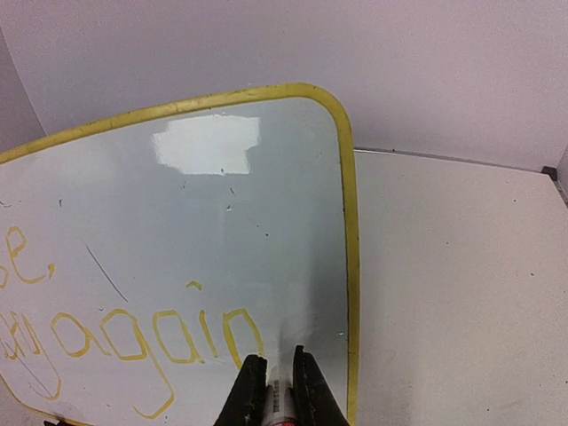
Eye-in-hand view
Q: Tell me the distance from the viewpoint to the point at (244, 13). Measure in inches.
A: roughly 14.2 inches
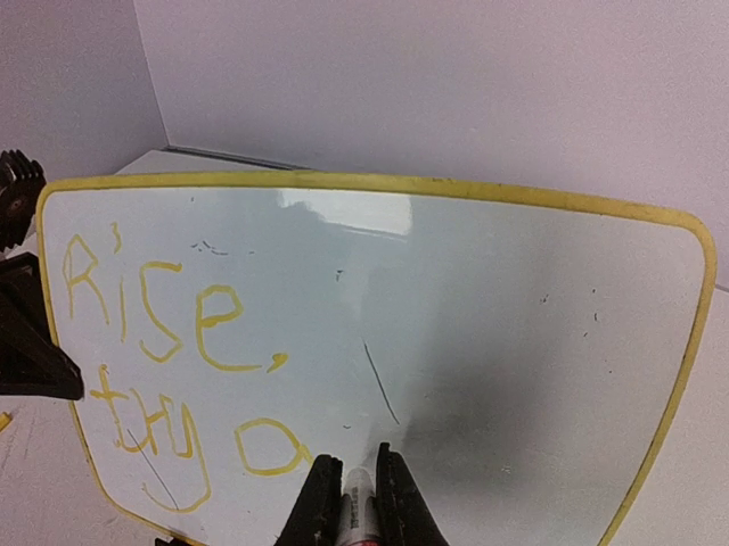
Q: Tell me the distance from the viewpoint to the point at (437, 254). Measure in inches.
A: roughly 4.8 inches
